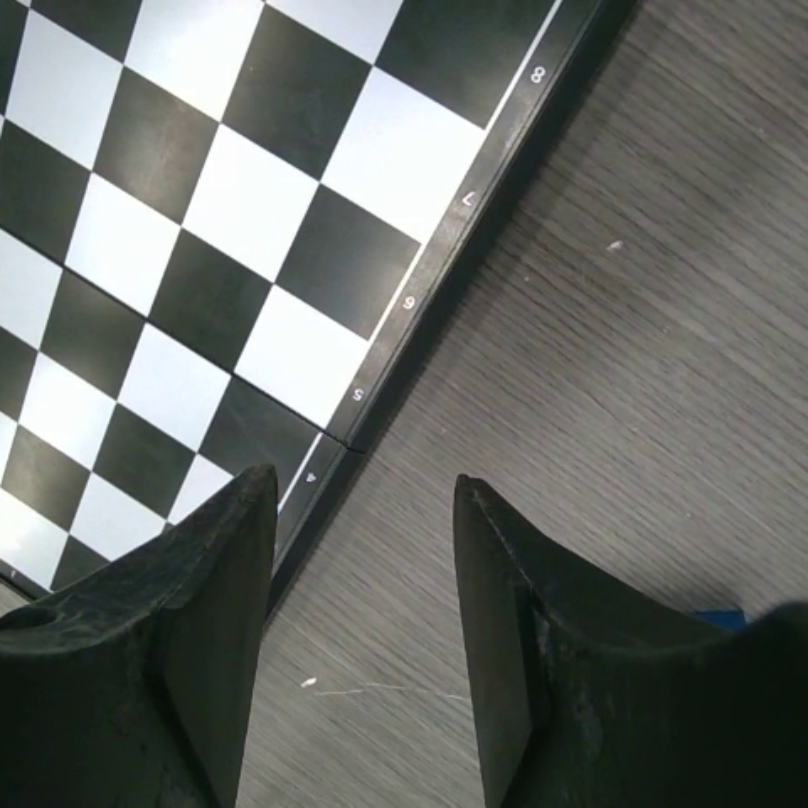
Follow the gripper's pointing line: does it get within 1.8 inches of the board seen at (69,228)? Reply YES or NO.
NO
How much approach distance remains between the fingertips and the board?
3.9 inches
